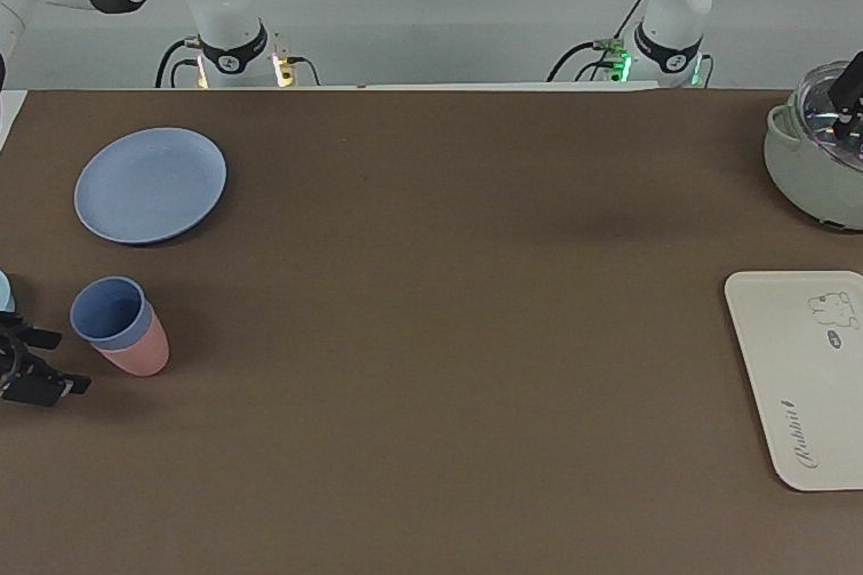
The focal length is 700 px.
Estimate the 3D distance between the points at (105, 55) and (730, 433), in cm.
182.6
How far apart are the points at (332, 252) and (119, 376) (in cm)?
32.7
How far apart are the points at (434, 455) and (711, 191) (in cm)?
60.4
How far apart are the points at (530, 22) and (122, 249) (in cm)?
126.0
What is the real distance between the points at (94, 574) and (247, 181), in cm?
57.5
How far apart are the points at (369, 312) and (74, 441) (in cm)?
40.0
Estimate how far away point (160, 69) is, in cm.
143.7
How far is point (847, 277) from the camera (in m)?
1.025
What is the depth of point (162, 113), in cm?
120.5
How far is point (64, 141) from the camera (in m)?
1.161
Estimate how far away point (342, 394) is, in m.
0.918
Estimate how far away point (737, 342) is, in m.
0.961
